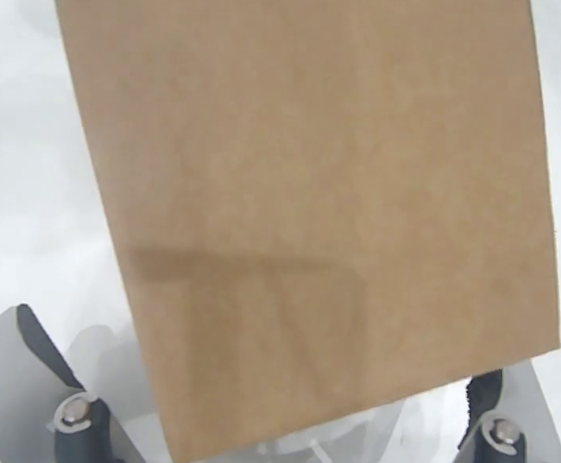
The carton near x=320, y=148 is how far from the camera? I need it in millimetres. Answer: 64
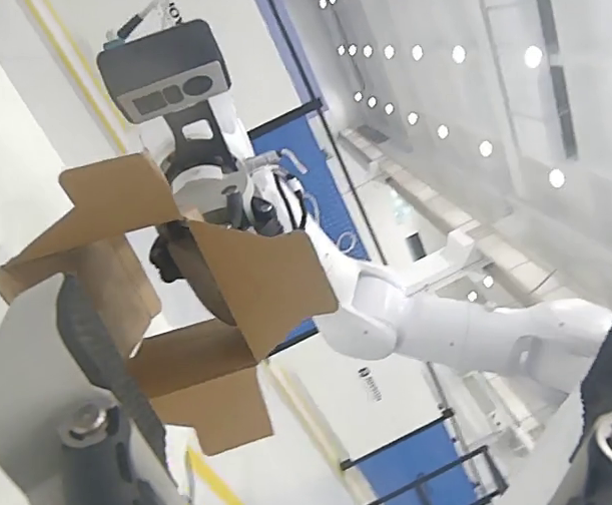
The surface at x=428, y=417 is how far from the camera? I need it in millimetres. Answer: 4085
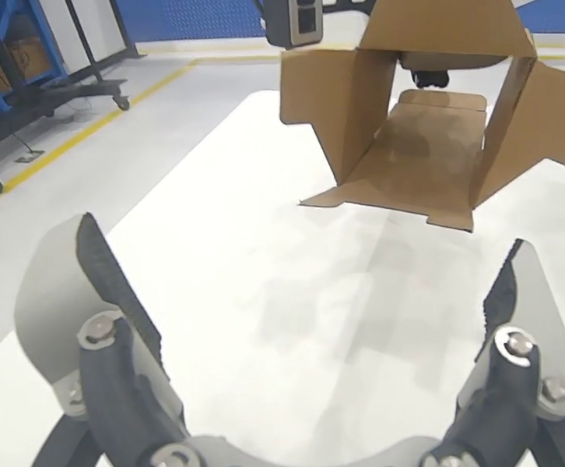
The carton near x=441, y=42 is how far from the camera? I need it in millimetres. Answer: 144
